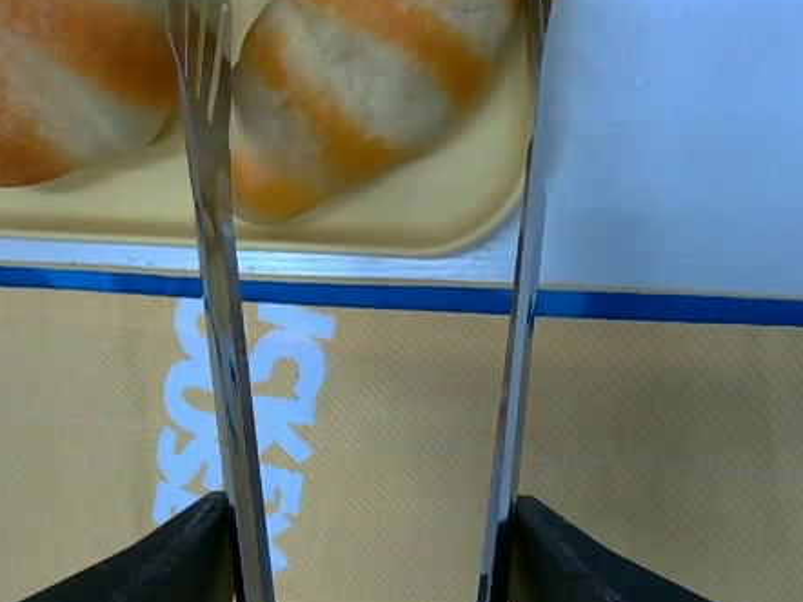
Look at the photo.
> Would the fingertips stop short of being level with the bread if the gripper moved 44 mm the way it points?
Yep
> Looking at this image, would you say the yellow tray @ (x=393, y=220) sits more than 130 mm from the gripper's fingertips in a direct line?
Nope
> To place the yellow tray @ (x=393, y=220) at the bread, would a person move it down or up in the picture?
up
